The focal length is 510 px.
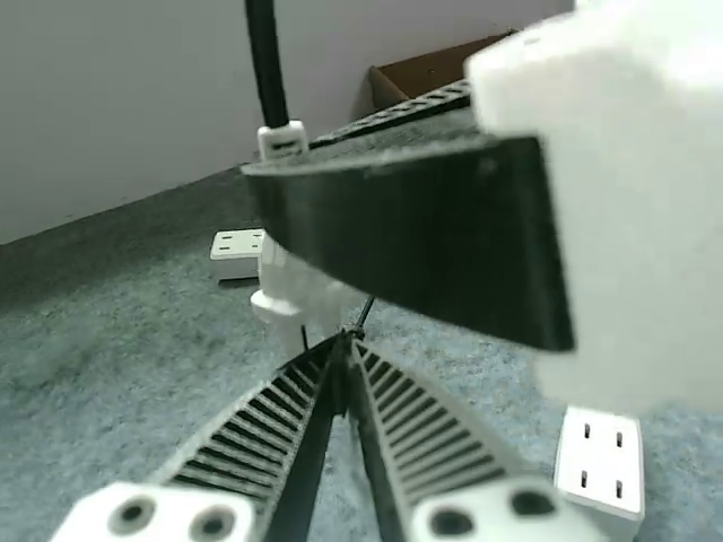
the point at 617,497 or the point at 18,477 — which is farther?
the point at 18,477

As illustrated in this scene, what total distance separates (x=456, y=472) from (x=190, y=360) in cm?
23.8

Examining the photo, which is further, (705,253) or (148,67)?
(148,67)

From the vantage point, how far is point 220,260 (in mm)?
329

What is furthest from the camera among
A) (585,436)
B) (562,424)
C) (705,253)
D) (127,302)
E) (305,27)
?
(305,27)

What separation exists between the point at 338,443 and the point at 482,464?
16.4cm

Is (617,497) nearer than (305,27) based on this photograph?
Yes

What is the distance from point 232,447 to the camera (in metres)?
0.09

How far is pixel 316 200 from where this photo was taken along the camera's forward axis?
64 mm

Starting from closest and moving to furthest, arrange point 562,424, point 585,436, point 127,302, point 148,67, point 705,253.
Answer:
point 705,253 < point 585,436 < point 562,424 < point 127,302 < point 148,67

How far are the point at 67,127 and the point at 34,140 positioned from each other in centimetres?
2.6

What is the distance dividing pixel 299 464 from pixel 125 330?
26.2 cm

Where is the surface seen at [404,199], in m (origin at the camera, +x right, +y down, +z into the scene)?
(0.004, -0.007, 0.052)

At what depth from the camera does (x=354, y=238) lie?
0.06m

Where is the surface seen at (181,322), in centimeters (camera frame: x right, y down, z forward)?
(-11.2, 3.2, 31.7)

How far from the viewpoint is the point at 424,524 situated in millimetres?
70

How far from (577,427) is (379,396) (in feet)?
0.46

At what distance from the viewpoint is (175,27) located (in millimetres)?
384

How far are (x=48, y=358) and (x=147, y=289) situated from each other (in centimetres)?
7.1

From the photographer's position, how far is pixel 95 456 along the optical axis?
0.824 feet

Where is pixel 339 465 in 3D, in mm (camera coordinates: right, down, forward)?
(-10, 88, 229)

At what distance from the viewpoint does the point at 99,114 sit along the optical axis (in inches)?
15.61

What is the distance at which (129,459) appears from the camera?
247 mm
